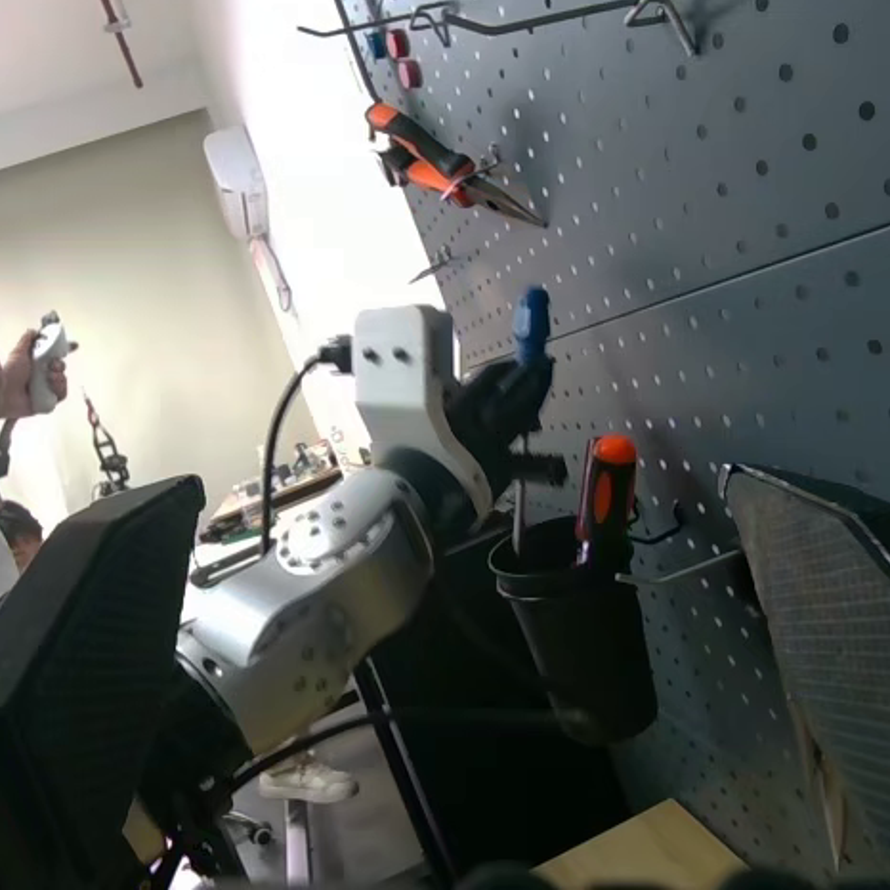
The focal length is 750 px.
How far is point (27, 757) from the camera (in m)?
0.062
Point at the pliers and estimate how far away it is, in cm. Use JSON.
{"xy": [419, 159], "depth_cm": 50.3}
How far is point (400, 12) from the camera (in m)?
0.504
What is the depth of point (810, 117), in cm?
23.0
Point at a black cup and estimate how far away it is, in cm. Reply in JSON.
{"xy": [581, 617], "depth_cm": 41.0}
